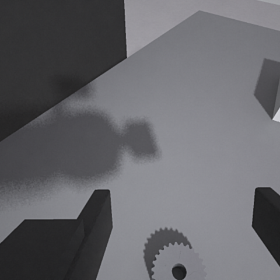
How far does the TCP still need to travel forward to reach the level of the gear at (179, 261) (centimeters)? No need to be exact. 6 cm
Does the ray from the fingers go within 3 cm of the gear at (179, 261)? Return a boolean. false
